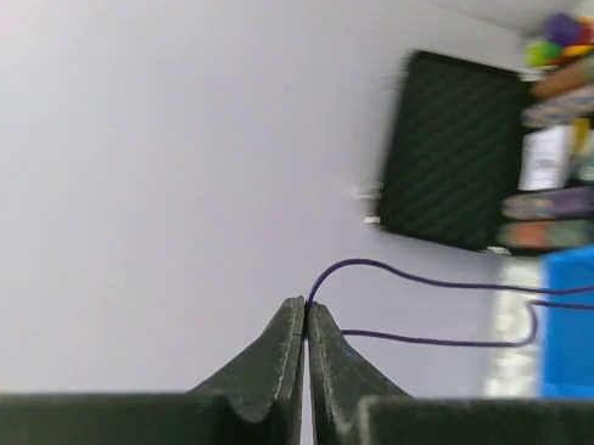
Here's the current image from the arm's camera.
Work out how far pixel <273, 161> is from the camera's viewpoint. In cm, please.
75.5

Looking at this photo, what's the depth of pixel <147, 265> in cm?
68.7

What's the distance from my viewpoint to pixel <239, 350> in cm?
68.9

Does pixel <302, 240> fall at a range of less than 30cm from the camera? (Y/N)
N

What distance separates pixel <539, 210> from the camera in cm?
65.8

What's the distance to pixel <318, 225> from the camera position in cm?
75.1

